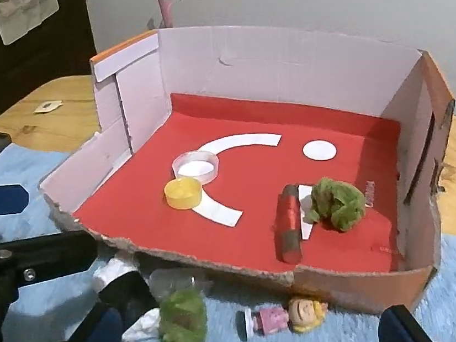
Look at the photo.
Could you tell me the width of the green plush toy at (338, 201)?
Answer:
About 4.0 cm, judging by the image.
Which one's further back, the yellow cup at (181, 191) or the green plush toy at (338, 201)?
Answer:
The yellow cup sits farther back.
